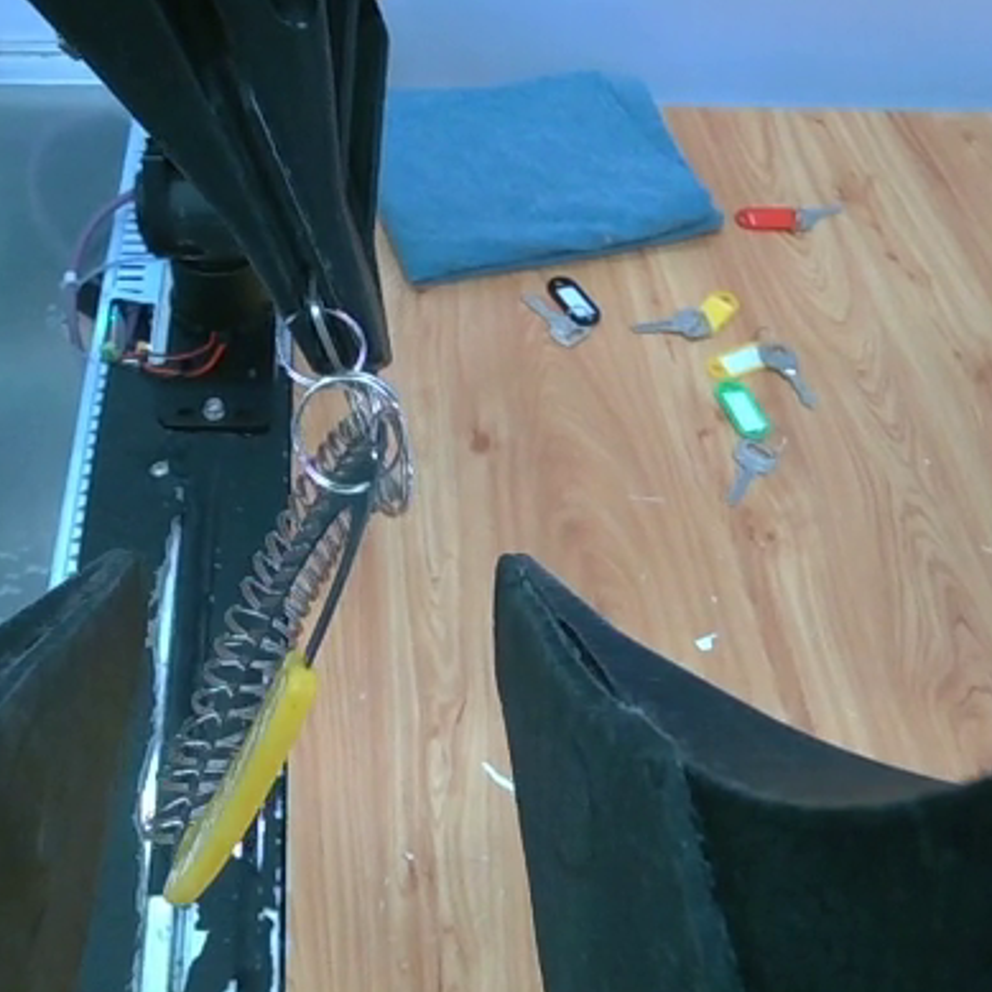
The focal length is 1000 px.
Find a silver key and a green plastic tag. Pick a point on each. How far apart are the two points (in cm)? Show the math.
Silver key: pixel (779, 358), depth ≈ 65.9 cm
Green plastic tag: pixel (738, 404), depth ≈ 63.3 cm
Gap across the image ≈ 4.9 cm
Depth gap = 65.9 − 63.3 = 2.6 cm
Total distance = √(gap across the image² + depth gap²) = √(4.9² + 2.6²) = 5.5 cm
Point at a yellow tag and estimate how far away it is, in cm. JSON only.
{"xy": [240, 809], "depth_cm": 18.4}
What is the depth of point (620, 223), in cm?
70.3
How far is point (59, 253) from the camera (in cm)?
69.5
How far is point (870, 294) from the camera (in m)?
0.701
